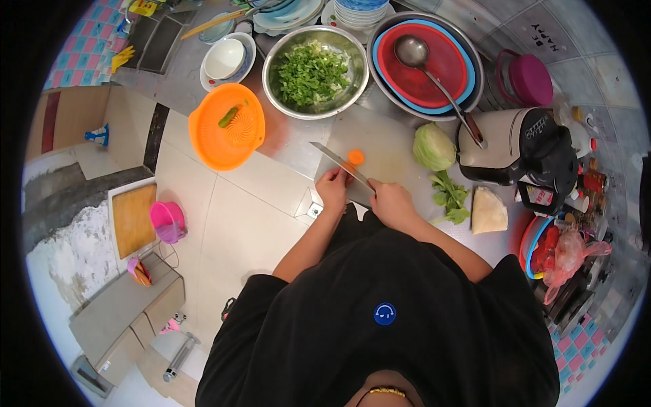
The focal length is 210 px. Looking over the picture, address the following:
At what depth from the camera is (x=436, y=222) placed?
0.572m

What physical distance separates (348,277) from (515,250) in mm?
770

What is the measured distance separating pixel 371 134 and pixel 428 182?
20.7cm

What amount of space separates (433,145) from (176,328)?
356.2cm

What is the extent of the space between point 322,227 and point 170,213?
171.5 centimetres

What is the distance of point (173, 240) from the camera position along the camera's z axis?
143.9 centimetres

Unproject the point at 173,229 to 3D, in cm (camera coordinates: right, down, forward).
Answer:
(-146.9, 21.7, 138.3)

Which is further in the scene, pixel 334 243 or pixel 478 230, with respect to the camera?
pixel 478 230

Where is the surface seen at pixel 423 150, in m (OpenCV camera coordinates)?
(0.191, -0.124, 0.440)

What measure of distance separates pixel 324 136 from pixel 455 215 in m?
0.450

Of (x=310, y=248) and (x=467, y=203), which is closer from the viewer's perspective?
(x=310, y=248)

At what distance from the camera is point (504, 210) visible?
549 mm

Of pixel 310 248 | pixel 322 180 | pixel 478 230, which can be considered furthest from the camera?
pixel 478 230

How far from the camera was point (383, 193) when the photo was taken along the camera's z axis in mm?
391

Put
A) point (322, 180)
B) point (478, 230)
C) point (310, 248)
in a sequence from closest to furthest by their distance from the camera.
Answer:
point (310, 248)
point (322, 180)
point (478, 230)

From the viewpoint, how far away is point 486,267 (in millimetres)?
295

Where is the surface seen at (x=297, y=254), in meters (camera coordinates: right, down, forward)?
(-0.087, 0.100, 0.407)

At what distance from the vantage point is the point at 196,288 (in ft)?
6.388

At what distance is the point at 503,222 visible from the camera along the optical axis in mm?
566

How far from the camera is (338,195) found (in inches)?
19.01

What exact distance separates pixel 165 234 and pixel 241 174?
3.499ft

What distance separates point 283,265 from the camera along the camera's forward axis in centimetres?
39.1
